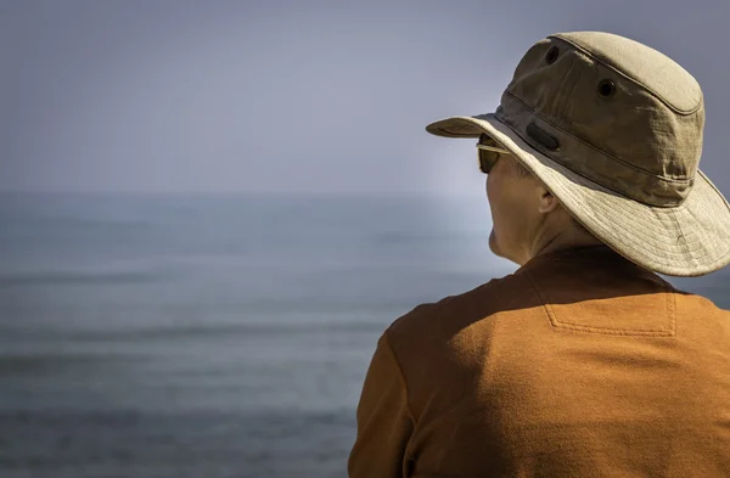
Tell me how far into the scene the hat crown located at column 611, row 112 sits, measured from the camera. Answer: About 1.27 m
